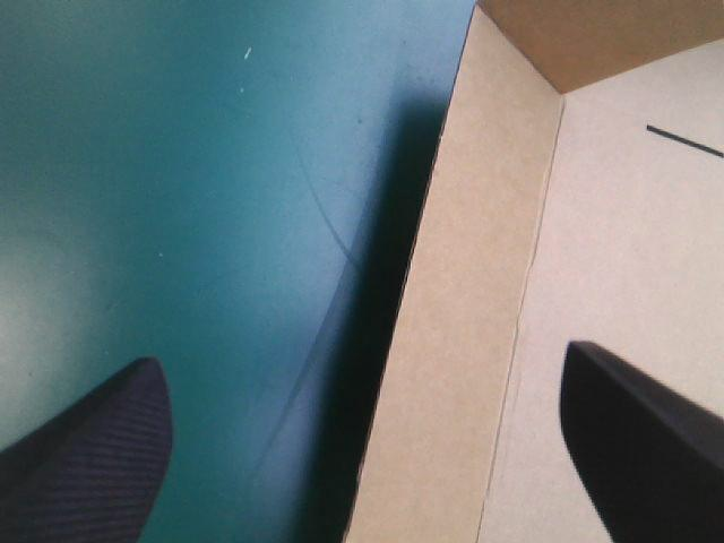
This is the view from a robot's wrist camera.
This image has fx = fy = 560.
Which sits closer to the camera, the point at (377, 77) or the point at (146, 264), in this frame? point at (146, 264)
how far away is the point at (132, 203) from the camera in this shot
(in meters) 0.265
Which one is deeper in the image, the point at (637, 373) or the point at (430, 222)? point at (430, 222)
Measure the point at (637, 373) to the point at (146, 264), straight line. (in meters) 0.221
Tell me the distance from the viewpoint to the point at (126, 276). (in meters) 0.261
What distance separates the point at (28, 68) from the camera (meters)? 0.258
